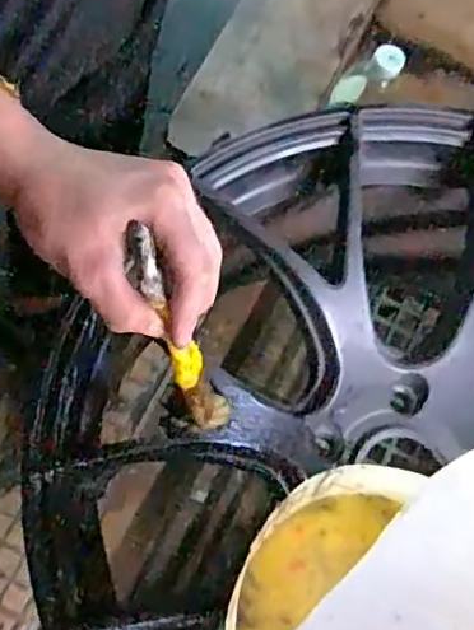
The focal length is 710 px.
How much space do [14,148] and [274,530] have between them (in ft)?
0.775

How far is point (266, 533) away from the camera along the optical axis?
367mm

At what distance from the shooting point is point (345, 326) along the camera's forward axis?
19.75 inches

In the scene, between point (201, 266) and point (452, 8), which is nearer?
point (201, 266)

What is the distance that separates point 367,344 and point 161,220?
22.1 cm

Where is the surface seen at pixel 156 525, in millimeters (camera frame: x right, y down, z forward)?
(-92, 238, 786)

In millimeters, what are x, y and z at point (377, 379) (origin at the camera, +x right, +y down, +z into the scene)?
(101, 47, 520)

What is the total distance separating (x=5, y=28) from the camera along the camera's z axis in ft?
1.509

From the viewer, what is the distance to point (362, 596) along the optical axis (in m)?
0.191

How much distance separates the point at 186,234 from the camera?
1.138 feet

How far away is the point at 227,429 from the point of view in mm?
449

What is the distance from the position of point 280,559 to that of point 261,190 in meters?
0.267

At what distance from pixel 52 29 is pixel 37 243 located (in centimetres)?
19.3

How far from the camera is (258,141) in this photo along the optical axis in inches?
20.11

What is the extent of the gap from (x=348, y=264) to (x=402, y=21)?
2.182 feet

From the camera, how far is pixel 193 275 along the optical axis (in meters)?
0.357

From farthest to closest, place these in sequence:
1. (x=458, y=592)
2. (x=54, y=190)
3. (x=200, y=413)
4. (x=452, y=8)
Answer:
(x=452, y=8)
(x=200, y=413)
(x=54, y=190)
(x=458, y=592)

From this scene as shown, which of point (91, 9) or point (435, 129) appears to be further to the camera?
point (435, 129)

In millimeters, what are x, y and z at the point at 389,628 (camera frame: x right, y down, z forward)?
(38, 79, 179)

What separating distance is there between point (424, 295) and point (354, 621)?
0.607 m

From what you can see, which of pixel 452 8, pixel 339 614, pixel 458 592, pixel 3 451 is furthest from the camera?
pixel 452 8

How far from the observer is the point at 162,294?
364 millimetres
